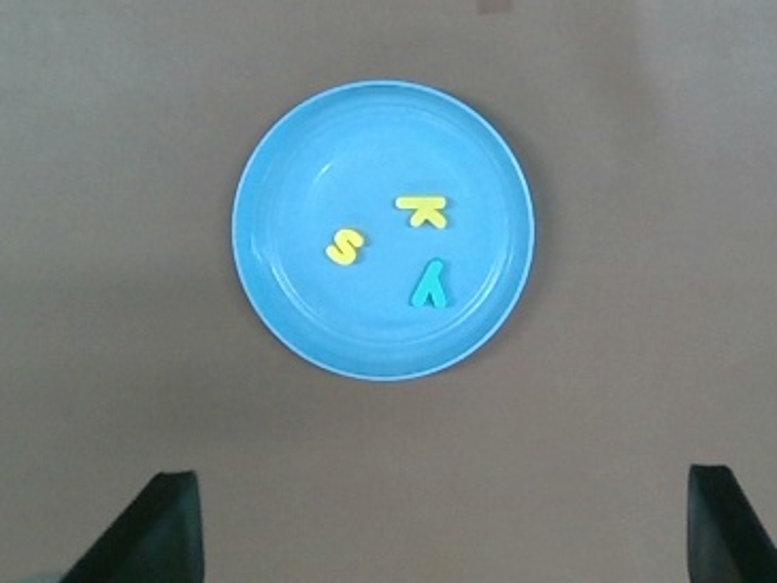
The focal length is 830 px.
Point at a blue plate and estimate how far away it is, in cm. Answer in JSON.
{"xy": [292, 294], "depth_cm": 55.9}
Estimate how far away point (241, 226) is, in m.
0.543
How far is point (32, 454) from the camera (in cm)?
57.2
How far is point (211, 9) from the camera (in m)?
0.558
